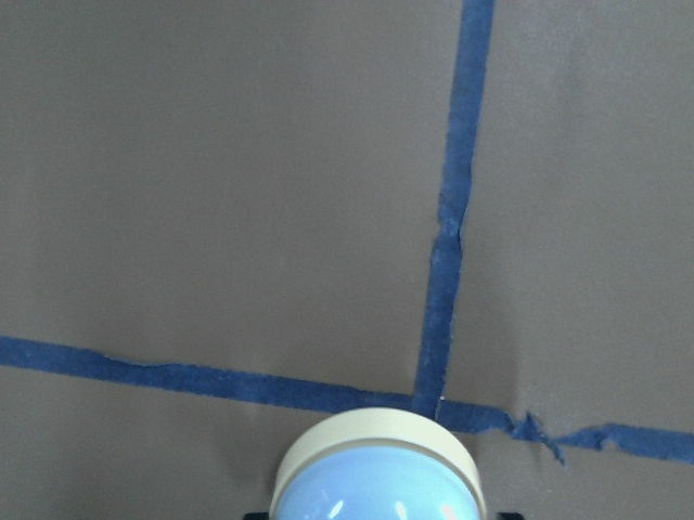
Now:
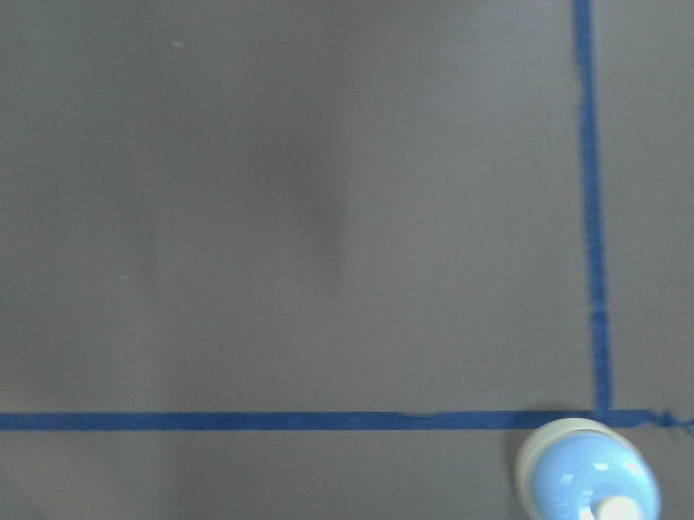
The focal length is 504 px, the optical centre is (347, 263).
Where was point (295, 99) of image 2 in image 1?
out of view
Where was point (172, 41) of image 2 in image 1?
out of view
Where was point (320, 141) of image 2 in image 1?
out of view
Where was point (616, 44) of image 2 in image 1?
out of view
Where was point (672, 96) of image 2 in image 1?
out of view
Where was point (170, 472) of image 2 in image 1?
out of view
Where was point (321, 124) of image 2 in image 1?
out of view
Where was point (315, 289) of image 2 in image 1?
out of view
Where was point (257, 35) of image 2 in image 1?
out of view
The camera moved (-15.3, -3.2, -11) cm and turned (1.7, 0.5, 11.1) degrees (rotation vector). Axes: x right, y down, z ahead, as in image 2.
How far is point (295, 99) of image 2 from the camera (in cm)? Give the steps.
Same point in image 1: out of view, so can't triangulate
Depth ≈ 28.1 cm
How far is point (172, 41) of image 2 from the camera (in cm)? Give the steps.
Same point in image 1: out of view, so can't triangulate
Depth ≈ 28.8 cm
